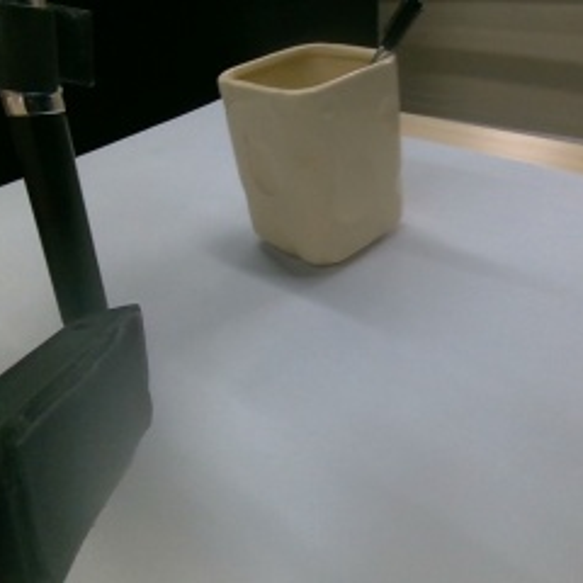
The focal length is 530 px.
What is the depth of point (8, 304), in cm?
33.0
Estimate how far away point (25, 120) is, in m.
0.17
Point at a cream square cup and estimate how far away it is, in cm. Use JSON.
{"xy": [312, 100], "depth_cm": 25.7}
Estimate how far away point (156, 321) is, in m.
0.30
